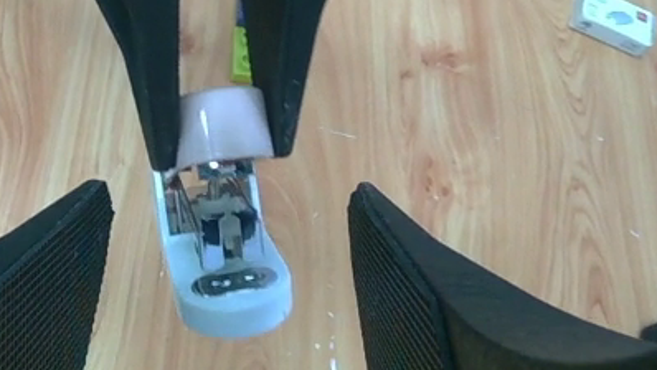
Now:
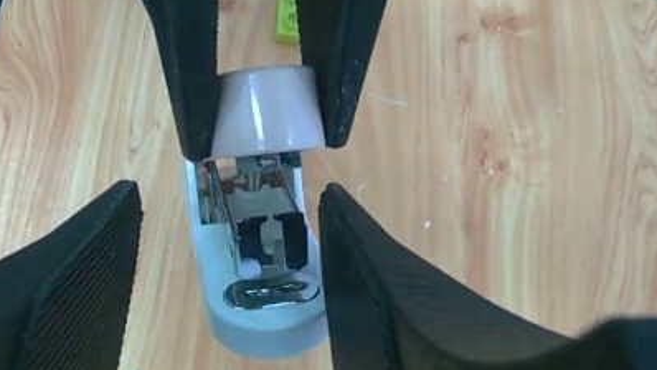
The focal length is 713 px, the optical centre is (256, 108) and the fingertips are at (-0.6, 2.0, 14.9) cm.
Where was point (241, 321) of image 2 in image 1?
[207, 306]
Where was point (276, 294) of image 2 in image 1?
[238, 284]
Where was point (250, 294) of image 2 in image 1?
[214, 285]
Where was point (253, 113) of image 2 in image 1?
[211, 125]
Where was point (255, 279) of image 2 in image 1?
[218, 273]
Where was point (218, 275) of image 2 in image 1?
[186, 271]
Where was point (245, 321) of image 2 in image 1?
[210, 305]
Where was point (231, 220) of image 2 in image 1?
[196, 225]
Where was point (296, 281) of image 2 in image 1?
[256, 271]
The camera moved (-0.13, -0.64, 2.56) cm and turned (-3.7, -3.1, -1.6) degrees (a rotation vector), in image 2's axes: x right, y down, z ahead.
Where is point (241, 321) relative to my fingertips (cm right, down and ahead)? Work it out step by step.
Match in image 1: (207, 306)
Lens distortion: small
Without the rotation = (207, 306) rotated by (3.7, 3.1, 1.6) degrees = (241, 256)
Shift in y = 256 - 321 = -65 px
Pixels from centre = 256 - 108 = 148 px
Depth = (focal length * move down - pixels from centre * move ahead) / shift = (713 * (-0.64) - 148 * 2.56) / (-65) = (-456.32 - 378.88) / (-65) = -835.2 / (-65) = 12.8 cm
Right of the camera = (x - centre x) * depth / focal length = (241 - 256) * 12.8 / 713 = -0.3 cm
Down from the camera = (y - centre y) * depth / focal length = (321 - 108) * 12.8 / 713 = 3.8 cm
From the fingertips = (right, down, depth) - fingertips = (-0.3, 3.8, 12.8) - (-0.6, 2.0, 14.9) = (0.3, 1.8, -2.1) cm
Between the fingers? maybe
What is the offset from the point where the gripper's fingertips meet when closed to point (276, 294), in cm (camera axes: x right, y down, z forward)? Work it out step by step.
Match in image 1: (238, 284)
Lens distortion: small
Without the rotation = (238, 284) rotated by (3.7, 3.1, 1.6) degrees = (272, 236)
Shift in y = 236 - 294 = -58 px
Pixels from centre = 236 - 108 = 128 px
Depth = (focal length * move down - pixels from centre * move ahead) / shift = (713 * (-0.64) - 128 * 2.56) / (-58) = (-456.32 - 327.68) / (-58) = -784 / (-58) = 13.5 cm
Right of the camera = (x - centre x) * depth / focal length = (276 - 256) * 13.5 / 713 = 0.4 cm
Down from the camera = (y - centre y) * depth / focal length = (294 - 108) * 13.5 / 713 = 3.5 cm
From the fingertips = (right, down, depth) - fingertips = (0.4, 3.5, 13.5) - (-0.6, 2.0, 14.9) = (1.0, 1.5, -1.4) cm
Between the fingers? yes
